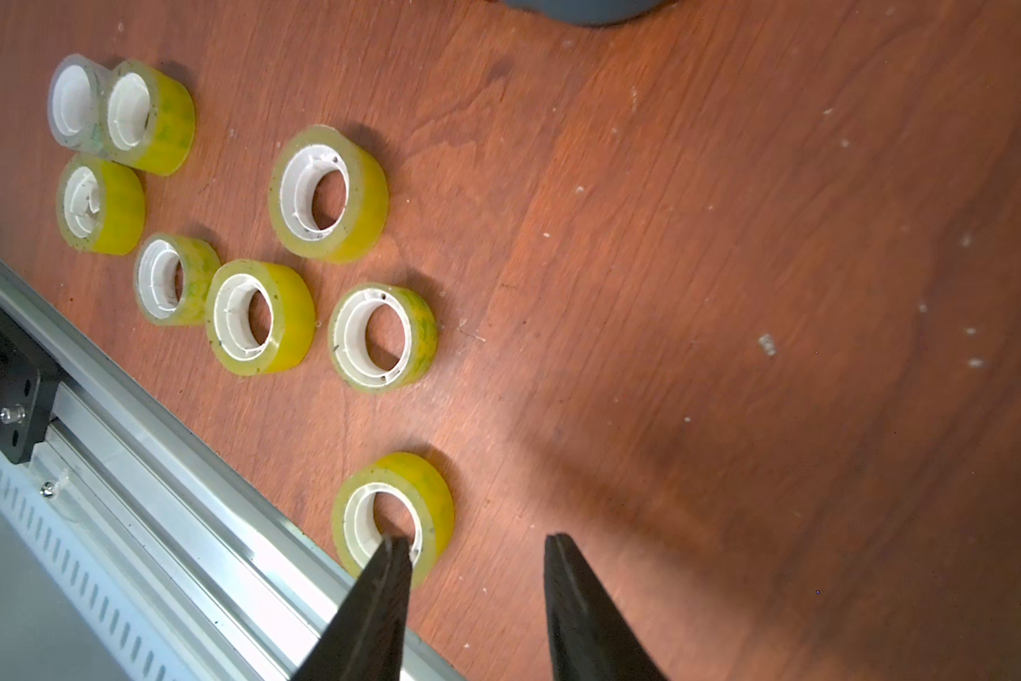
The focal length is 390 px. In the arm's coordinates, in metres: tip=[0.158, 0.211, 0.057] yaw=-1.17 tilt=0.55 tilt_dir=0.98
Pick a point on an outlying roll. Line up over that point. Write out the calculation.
Outlying roll: pixel (432, 498)
Where the gripper would land: (531, 487)
Error right in the image ≈ -0.036 m
Error up in the image ≈ -0.004 m
Image right, in the arm's axes = (cos(yaw), sin(yaw)) = (cos(-1.17), sin(-1.17)) = (0.390, -0.921)
Image up, in the arm's axes = (-sin(yaw), cos(yaw)) = (0.921, 0.390)
Move = error right * image right + error up * image up = -0.036 * (0.390, -0.921) + (-0.004) * (0.921, 0.390) = (-0.018, 0.032) m
New position = tip + move = (0.158, 0.211) + (-0.018, 0.032) = (0.140, 0.243) m
Distance to move = sqrt((-0.018)^2 + 0.032^2) = 0.037 m
Lined up already (within 0.02 m)? 0.037 >= 0.02, so no
